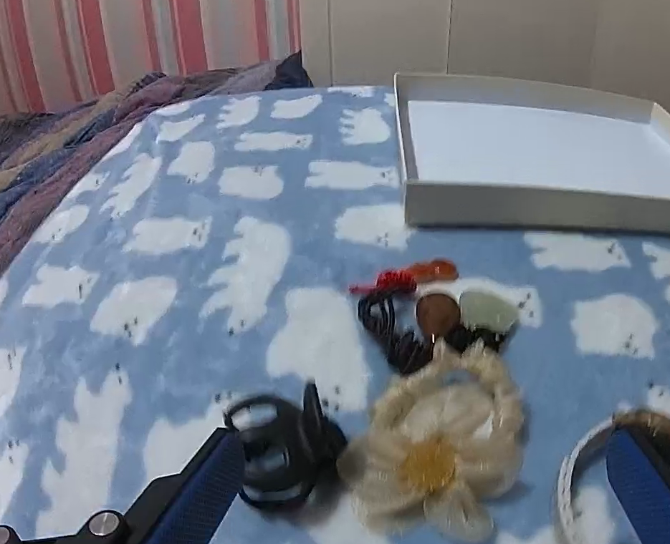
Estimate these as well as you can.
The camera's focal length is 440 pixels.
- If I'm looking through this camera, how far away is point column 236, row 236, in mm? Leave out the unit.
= 306
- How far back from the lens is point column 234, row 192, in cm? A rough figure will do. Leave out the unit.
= 35
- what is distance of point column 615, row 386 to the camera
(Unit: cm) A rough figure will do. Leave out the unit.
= 19
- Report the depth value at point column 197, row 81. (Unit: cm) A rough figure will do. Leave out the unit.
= 138
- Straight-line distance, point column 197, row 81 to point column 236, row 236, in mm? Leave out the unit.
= 1309
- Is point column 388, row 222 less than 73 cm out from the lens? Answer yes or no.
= yes
